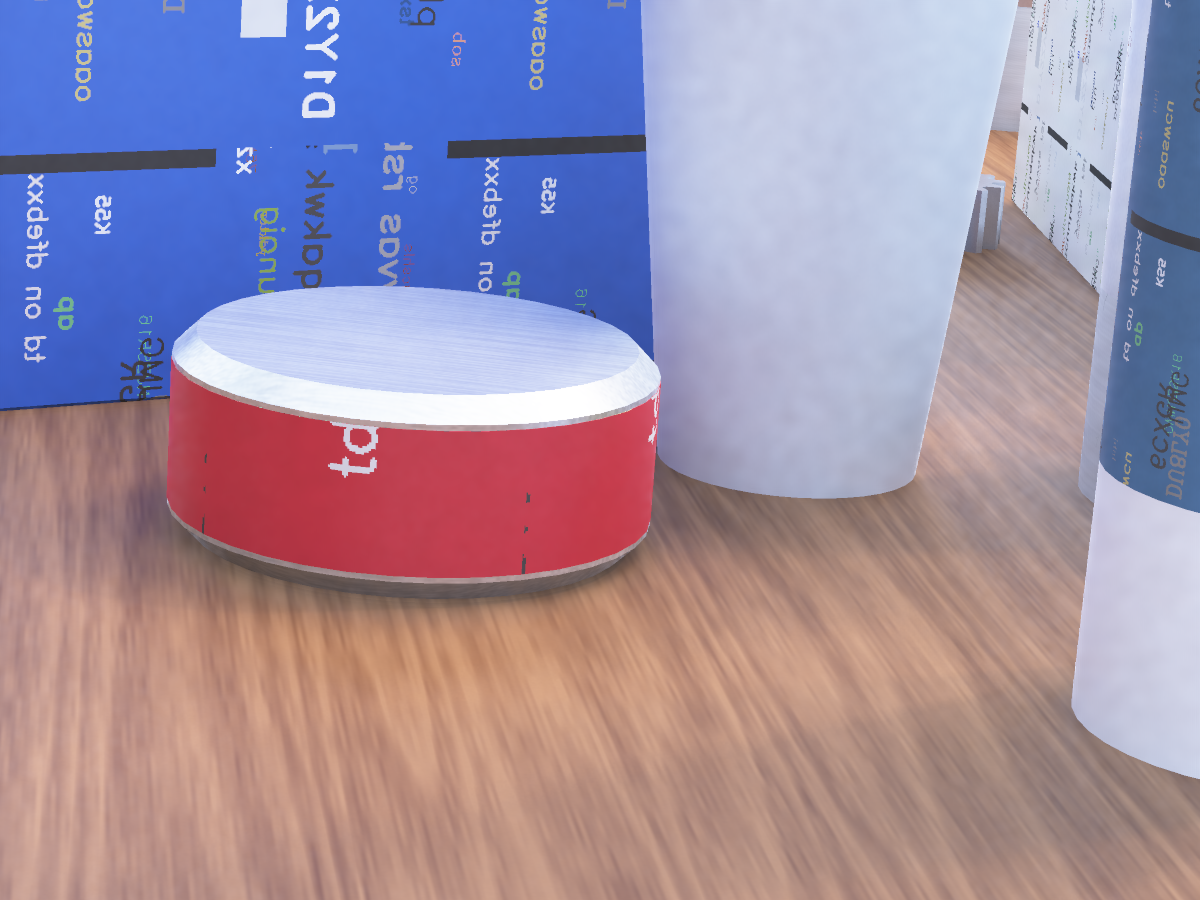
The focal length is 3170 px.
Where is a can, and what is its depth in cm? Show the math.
Location: (412, 440)
Endpoints: (169, 429), (655, 455)
Size in the image = sqrt((655 - 169)**2 + (455 - 429)**2) = 487 px
Actual size ~ 8.3 cm
Depth = focal length * actual size / size in the image = 3170 * 8.3 / 487 = 54.0 cm
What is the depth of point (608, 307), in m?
0.679
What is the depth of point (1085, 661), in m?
0.486
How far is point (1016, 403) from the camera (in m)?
0.677
